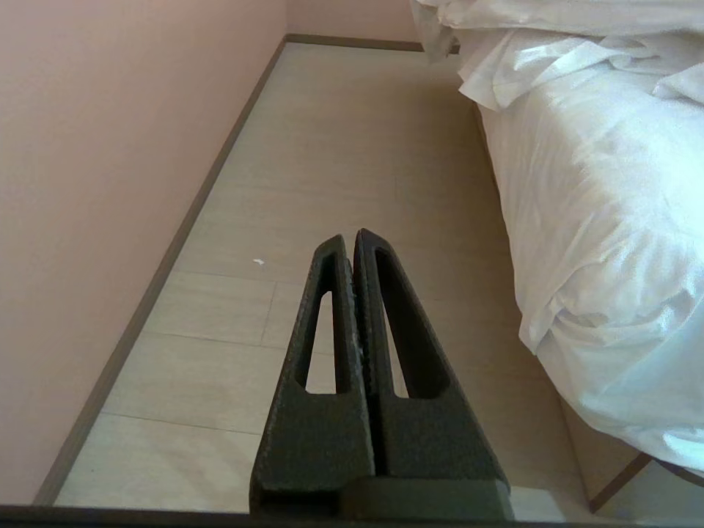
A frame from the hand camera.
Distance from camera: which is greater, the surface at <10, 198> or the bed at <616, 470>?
The bed at <616, 470> sits farther back.
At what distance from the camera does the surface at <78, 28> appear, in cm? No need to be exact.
I'd say 65cm.
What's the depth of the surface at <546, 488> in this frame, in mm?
About 825mm.
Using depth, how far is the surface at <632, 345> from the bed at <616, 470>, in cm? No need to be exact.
Best guess: 36cm.
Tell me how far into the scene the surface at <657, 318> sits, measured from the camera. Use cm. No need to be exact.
I'd estimate 47cm.
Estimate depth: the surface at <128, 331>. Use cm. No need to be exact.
The depth is 91cm.
